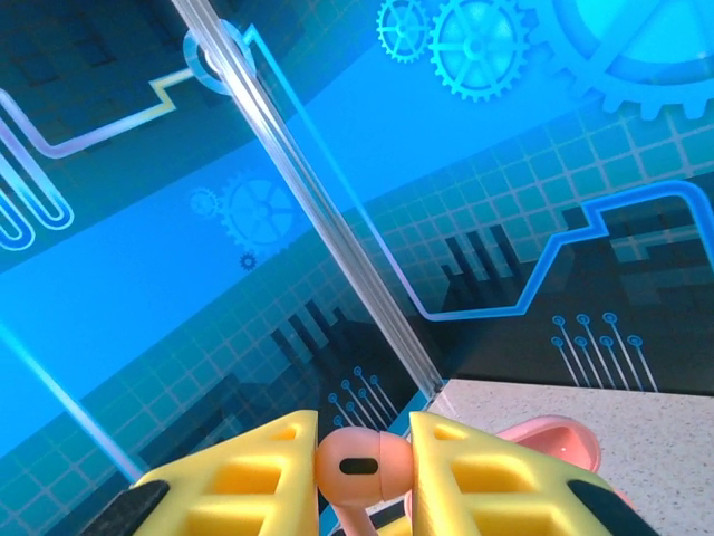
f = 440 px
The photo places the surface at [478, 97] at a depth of 541 millimeters.
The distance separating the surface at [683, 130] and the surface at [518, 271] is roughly 277 millimeters.
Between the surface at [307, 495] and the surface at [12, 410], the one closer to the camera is the surface at [307, 495].
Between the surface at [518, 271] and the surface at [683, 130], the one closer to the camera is the surface at [683, 130].
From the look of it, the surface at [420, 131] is 625 millimeters from the camera.
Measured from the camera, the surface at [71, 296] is 600 millimeters away.
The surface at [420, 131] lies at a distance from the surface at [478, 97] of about 104 millimeters.
